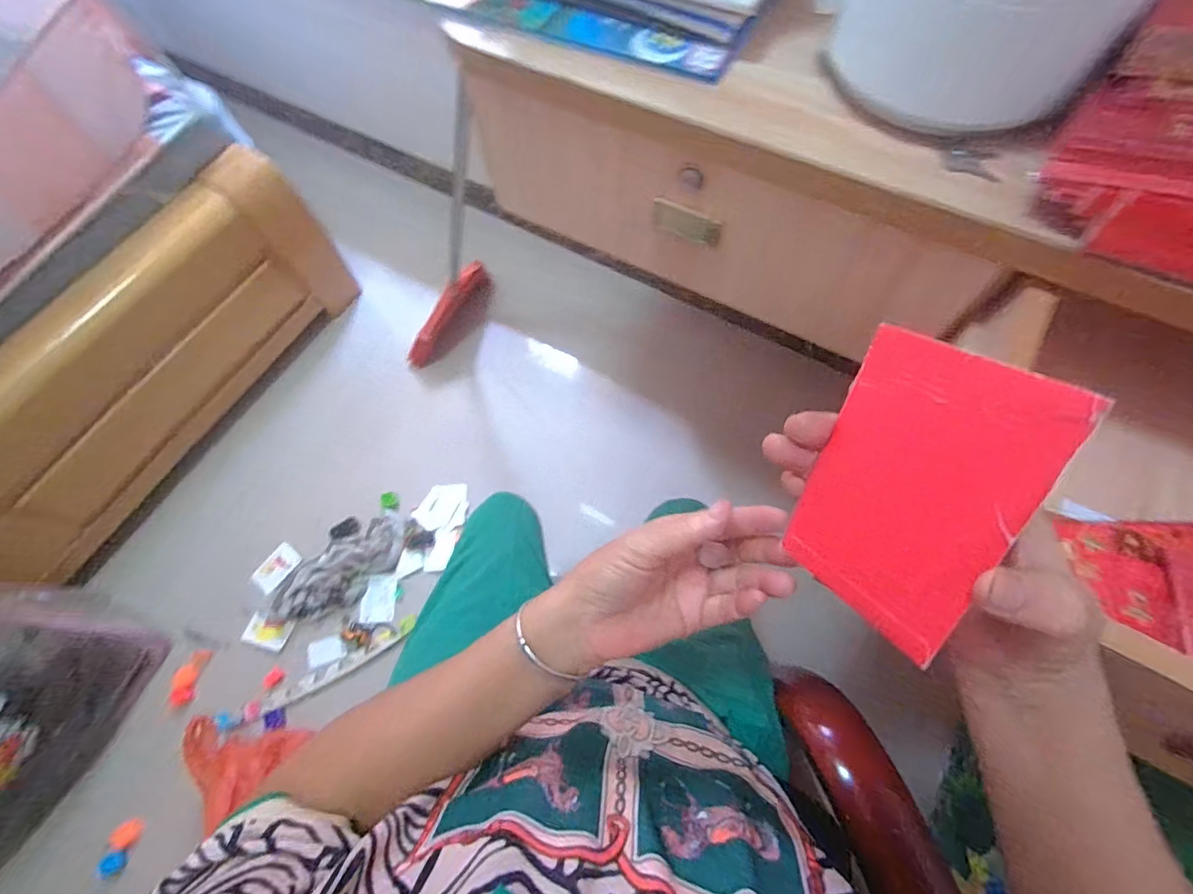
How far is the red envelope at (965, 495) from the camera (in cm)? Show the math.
Opposite edges: (1079, 385), (895, 648)
True span ~ 12.9 cm
Span in pixels = sqrt((1079 - 895)**2 + (648 - 385)**2) = 321 px
Focal length ~ 500 px
Depth = focal length * true span / span in pixels = 500 * 12.9 / 321 = 20.1 cm
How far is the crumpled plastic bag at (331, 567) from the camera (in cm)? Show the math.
Opposite edges: (277, 621), (399, 514)
True span ~ 35.6 cm
Span in pixels = sqrt((399 - 277)**2 + (621 - 514)**2) = 162 px
Depth = focal length * true span / span in pixels = 500 * 35.6 / 162 = 109.9 cm
